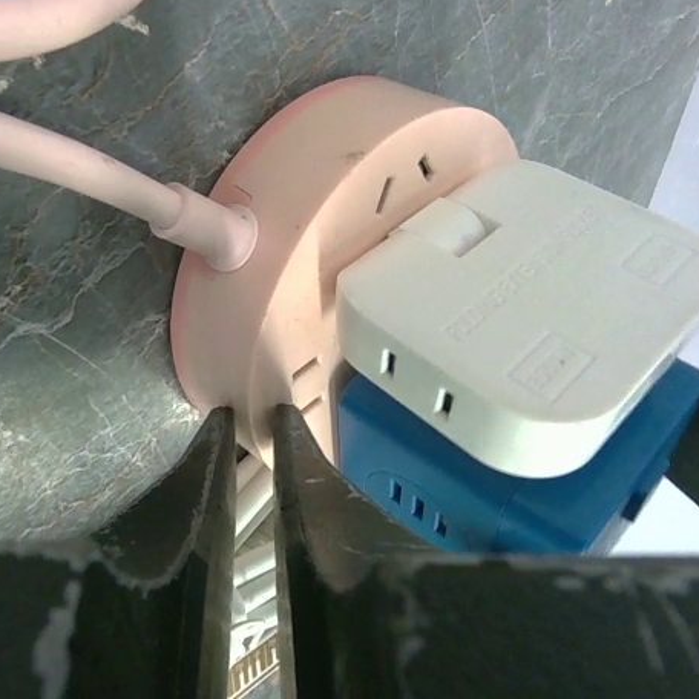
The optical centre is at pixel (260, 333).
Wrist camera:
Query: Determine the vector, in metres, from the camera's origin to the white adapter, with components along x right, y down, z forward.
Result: 0.050, -0.006, 0.124
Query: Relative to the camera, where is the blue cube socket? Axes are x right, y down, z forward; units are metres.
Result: 0.043, 0.035, 0.129
